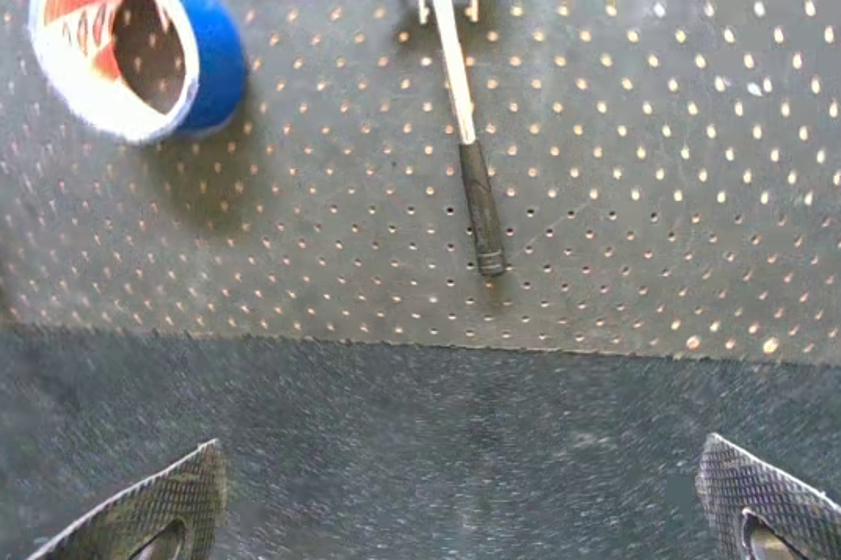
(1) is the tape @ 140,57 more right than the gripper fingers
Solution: no
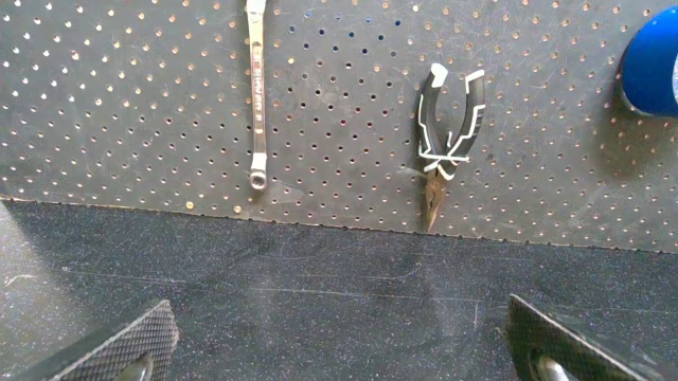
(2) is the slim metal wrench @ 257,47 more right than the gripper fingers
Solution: no
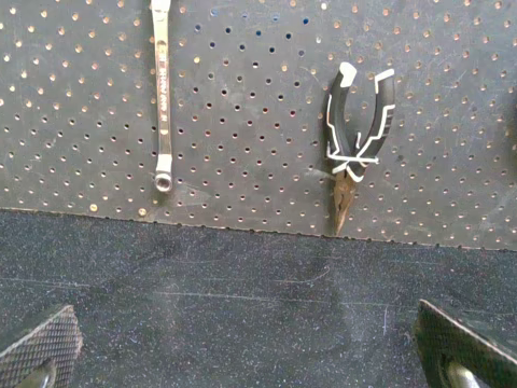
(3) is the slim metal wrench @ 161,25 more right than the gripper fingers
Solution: no
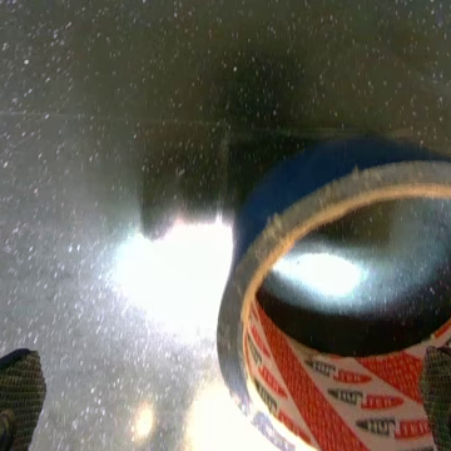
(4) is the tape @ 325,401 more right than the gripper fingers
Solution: yes
